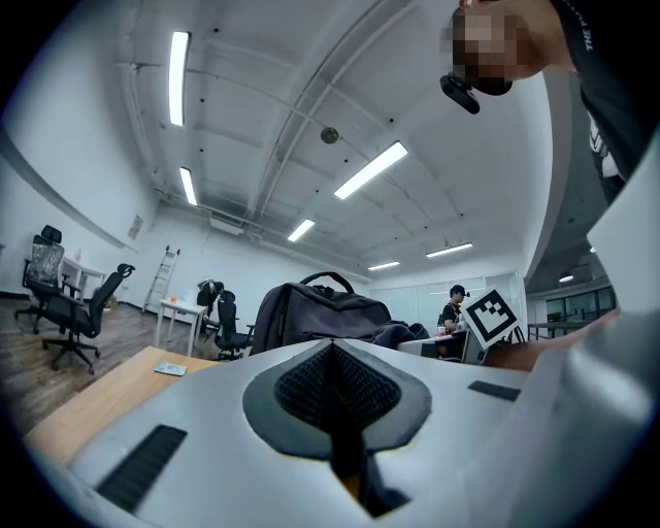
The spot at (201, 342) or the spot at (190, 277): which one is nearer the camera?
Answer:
Closer: the spot at (201, 342)
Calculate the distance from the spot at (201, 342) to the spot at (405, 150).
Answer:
My estimate is 4.6 metres.
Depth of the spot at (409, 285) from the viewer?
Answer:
5.3 metres from the camera.
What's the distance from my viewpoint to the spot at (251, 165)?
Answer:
Roughly 2.6 metres.
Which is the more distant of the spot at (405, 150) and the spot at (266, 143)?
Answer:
The more distant is the spot at (266, 143).
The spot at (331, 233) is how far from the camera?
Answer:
The spot at (331, 233) sits about 5.2 metres away.
